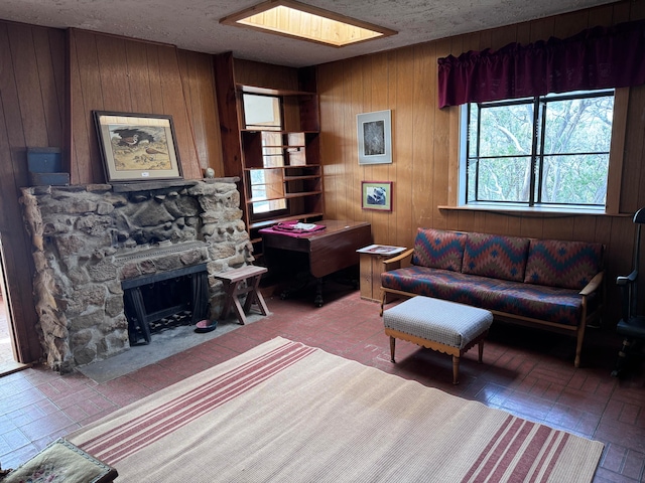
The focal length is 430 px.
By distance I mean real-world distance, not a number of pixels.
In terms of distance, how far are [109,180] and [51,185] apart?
43cm

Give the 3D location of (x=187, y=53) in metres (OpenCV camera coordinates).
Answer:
(-1.28, -1.78, 4.04)

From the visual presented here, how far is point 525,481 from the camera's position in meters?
1.96

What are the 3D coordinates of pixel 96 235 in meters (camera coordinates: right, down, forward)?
(-1.74, -0.04, 3.28)

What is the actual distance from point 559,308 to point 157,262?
3148 millimetres

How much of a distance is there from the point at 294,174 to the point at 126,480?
3776mm

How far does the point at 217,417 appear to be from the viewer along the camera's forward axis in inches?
99.8

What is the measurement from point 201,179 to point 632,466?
369 centimetres

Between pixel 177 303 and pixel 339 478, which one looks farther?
pixel 177 303

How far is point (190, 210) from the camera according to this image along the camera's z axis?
4.01 meters

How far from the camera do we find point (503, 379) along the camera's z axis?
2.84 m

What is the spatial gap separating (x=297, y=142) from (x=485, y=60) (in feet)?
7.22

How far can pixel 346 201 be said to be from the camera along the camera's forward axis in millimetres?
5070

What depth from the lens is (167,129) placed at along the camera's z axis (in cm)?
383

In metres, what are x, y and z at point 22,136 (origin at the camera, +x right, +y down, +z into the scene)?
(-2.19, -0.77, 3.12)

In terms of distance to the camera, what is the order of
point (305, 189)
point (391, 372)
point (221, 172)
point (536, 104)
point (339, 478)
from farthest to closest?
1. point (305, 189)
2. point (221, 172)
3. point (536, 104)
4. point (391, 372)
5. point (339, 478)

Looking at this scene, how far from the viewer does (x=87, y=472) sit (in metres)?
1.55

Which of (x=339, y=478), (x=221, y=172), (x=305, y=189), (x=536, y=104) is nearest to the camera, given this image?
(x=339, y=478)

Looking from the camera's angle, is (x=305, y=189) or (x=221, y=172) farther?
(x=305, y=189)

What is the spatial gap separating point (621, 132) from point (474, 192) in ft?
4.37

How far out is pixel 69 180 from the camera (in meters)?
3.20

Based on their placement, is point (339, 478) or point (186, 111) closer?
point (339, 478)

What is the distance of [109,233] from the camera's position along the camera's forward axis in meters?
3.36
